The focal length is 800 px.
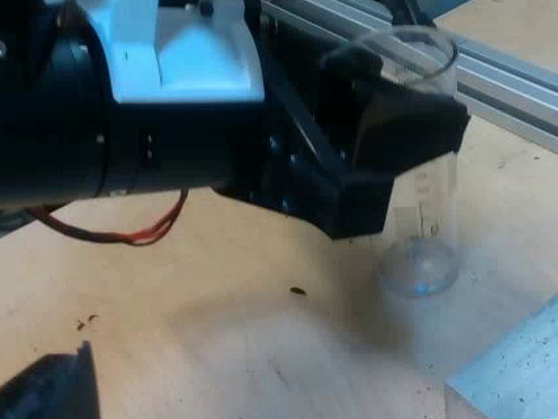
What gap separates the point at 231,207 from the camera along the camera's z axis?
45.8 centimetres

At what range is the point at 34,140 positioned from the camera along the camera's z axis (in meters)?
0.236

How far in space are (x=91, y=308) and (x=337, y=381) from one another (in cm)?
13.9

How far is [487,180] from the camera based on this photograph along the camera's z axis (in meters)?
0.437

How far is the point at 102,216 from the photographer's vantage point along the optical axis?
472 mm

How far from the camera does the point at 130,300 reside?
0.414 m

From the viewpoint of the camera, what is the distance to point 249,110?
26.5 centimetres

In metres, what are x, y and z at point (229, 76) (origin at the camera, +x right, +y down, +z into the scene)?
(-0.016, -0.043, 0.262)

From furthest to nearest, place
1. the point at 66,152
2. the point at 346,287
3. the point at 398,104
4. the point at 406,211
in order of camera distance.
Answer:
the point at 346,287
the point at 406,211
the point at 398,104
the point at 66,152

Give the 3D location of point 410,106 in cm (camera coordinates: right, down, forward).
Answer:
(4.7, -3.7, 28.3)

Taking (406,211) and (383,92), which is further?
(406,211)

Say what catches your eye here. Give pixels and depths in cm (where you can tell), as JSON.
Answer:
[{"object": "table", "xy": [239, 377], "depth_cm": 36.2}, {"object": "glass", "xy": [422, 227]}]

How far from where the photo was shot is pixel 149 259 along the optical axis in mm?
436

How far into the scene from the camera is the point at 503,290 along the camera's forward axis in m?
0.372

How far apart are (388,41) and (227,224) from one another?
15.0 centimetres

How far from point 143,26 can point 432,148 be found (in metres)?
0.119

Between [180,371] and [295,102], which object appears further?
[180,371]

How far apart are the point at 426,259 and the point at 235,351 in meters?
0.099
